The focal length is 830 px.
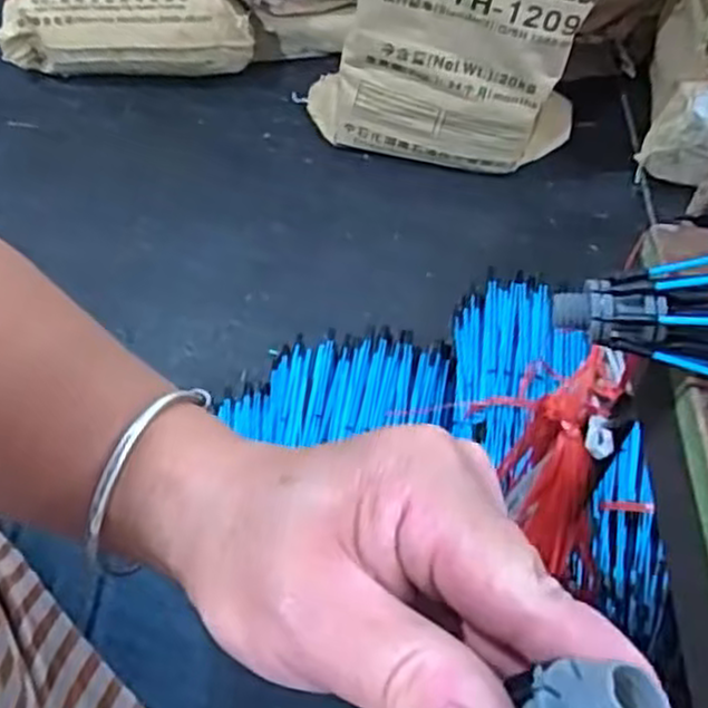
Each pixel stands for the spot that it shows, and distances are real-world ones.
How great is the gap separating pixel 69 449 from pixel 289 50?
1740 millimetres

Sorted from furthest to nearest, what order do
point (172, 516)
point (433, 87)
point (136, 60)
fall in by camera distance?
point (136, 60), point (433, 87), point (172, 516)

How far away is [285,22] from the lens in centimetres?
177.9

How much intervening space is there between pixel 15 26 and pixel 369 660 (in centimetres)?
174.8

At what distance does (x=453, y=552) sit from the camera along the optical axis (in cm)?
18.5

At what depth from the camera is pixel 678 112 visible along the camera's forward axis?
1.517 m

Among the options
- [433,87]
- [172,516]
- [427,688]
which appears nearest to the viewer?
[427,688]

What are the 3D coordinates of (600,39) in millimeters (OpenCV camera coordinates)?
(526, -676, 1759)

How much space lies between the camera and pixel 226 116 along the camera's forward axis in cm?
167.8

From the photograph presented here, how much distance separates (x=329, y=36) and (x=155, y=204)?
0.556 m

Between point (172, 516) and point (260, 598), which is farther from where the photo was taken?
point (172, 516)

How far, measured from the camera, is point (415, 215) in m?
1.543

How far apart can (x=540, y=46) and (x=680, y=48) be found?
0.369m

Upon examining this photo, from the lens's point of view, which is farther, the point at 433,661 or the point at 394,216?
the point at 394,216

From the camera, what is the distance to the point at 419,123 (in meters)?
1.489

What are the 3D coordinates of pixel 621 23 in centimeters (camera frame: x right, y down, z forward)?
(57.2, -71.1, 176.2)

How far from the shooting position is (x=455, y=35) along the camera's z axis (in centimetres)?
133.5

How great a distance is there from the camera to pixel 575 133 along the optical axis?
1.767m

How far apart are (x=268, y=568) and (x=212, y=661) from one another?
0.216 metres

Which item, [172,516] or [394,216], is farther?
[394,216]

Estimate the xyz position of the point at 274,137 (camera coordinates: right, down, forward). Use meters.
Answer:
(-0.163, -0.445, 1.659)

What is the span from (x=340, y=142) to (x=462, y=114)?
0.265m

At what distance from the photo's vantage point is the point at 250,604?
0.190m
